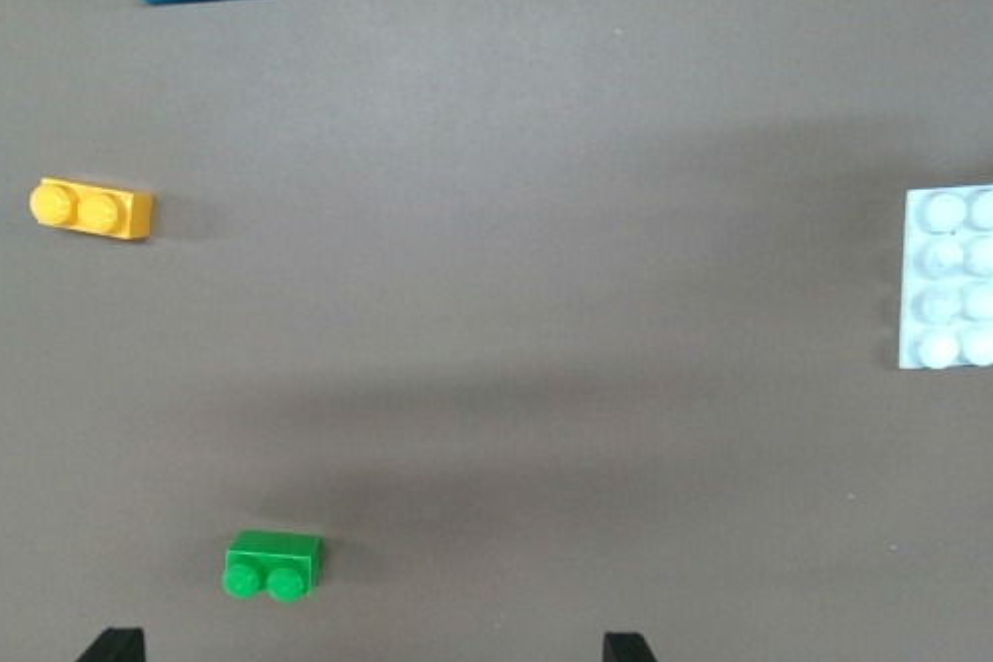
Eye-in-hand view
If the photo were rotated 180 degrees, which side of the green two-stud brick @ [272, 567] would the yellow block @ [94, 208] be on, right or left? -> right
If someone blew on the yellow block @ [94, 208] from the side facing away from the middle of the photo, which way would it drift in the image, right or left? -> right
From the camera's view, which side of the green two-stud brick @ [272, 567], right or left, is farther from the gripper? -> left
